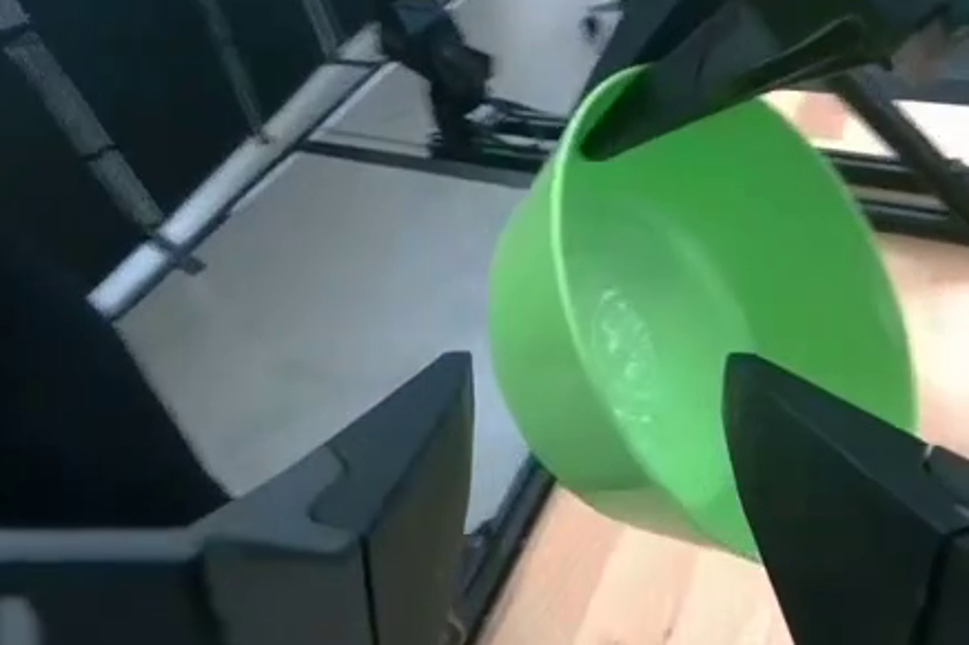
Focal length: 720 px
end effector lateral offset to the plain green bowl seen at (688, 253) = right: 4 centimetres
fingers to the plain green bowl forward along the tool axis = 12 centimetres
